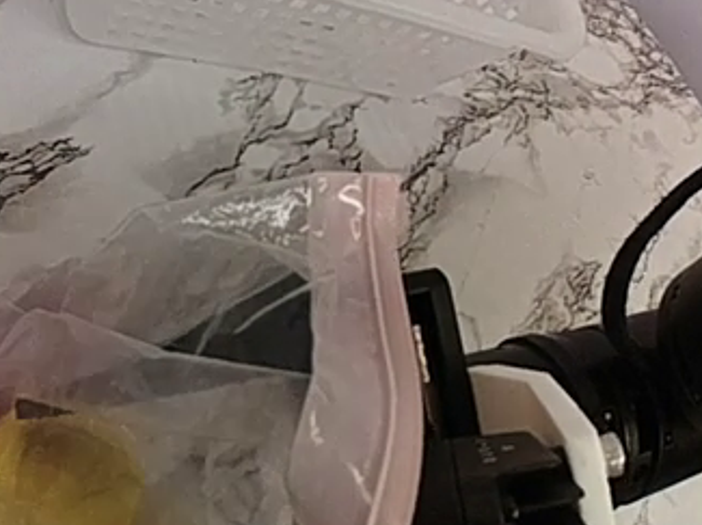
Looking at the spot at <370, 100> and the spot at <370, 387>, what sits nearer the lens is the spot at <370, 387>.
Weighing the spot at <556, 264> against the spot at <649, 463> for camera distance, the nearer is the spot at <649, 463>.
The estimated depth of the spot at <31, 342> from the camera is 231 millimetres.
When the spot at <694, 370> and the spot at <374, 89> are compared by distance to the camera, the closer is the spot at <694, 370>.
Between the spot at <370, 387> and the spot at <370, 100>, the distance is 304 millimetres.
